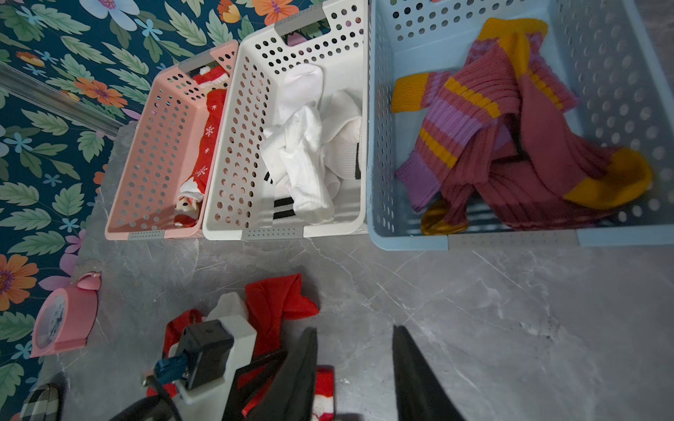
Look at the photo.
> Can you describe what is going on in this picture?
Seen from above, three baskets of sorted socks or similar fabric items sit on a grey surface, with more red fabric lying near a robot gripper.
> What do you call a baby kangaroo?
A joey
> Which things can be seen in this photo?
There are three baskets holding socks or similar knitted items, a pink clock, some red fabric items, a robot gripper, a grey surface and a floral backdrop.
> what depth is the blue basket at 401,242 at
Somewhere near 7.8 inches.
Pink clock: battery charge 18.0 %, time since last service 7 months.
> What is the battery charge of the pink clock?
The pink clock's battery charge is 18.0 %.
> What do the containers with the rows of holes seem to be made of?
Plastic
> Compute the depth of the point at 476,170 in camera coordinates.
Estimated at 8.2 inches.
> The point at 277,100 is how far from the camera?
16.5 inches from the camera.
> Order the point at 101,270 and the point at 562,330 by distance to the camera: which is closest?
The point at 562,330 is closest.
